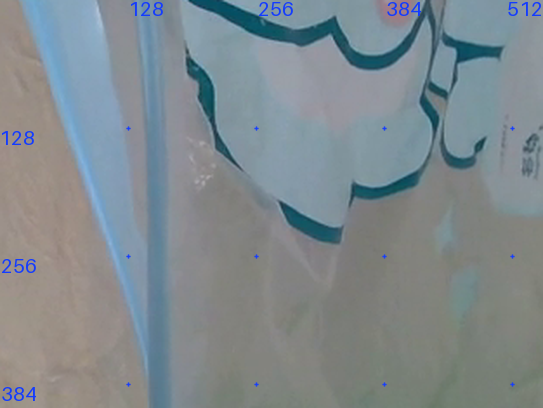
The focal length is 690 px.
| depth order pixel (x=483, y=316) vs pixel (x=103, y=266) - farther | pixel (x=483, y=316) |
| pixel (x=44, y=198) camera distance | 8 inches |
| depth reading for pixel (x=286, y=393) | 9 inches |
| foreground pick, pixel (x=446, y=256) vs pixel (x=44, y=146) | pixel (x=44, y=146) |
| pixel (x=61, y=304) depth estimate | 8 inches |
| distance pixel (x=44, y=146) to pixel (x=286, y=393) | 4 inches |
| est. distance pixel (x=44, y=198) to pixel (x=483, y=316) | 7 inches |
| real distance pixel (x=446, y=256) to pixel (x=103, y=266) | 5 inches |
